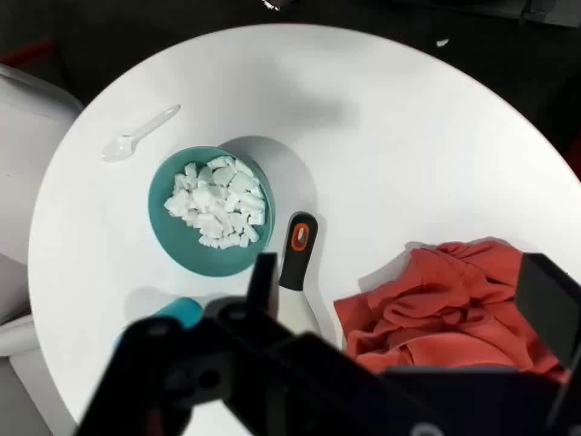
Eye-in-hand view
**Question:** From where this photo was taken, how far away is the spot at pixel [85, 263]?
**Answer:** The distance from the camera to the spot at pixel [85, 263] is 0.726 m.

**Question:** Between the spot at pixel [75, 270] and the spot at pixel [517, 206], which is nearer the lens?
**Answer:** Checking the spot at pixel [517, 206] against the spot at pixel [75, 270], the one with less depth is the spot at pixel [517, 206].

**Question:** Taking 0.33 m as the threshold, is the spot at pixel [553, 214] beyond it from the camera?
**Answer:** Yep.

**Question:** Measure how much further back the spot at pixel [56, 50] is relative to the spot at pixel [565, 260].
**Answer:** The camera's distance to the spot at pixel [56, 50] is greater than its distance to the spot at pixel [565, 260] by 0.879 m.

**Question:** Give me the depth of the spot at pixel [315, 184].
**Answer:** Measured from the camera, the spot at pixel [315, 184] is 0.588 m away.

